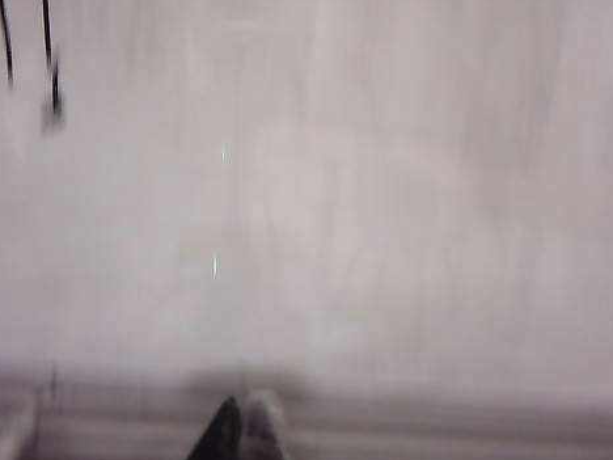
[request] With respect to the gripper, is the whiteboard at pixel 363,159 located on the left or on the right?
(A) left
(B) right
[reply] B
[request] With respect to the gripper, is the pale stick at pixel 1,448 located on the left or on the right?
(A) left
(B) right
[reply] A
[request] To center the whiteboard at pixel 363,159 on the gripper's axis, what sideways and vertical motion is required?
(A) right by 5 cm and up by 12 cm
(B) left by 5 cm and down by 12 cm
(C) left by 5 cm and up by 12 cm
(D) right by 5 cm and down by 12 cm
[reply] D
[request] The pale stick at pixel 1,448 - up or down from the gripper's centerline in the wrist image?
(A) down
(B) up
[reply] A
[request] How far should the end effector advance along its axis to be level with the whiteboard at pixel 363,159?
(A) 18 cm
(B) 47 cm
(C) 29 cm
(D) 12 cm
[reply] C
